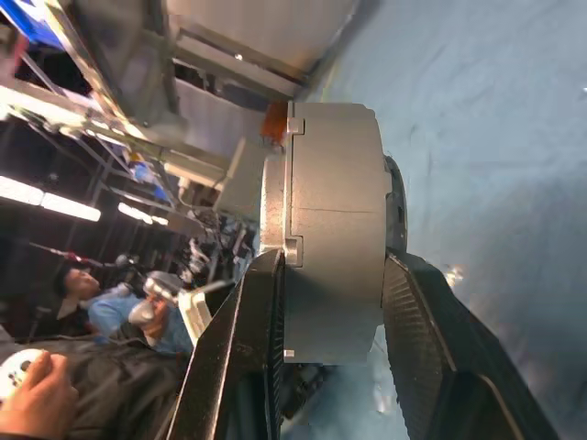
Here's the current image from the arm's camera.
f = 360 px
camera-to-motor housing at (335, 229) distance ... 9.2 cm
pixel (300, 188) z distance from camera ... 9.6 cm
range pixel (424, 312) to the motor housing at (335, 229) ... 3.1 cm
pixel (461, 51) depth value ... 25.5 cm
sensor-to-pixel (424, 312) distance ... 6.9 cm
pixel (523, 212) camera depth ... 16.1 cm
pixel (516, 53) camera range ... 20.2 cm
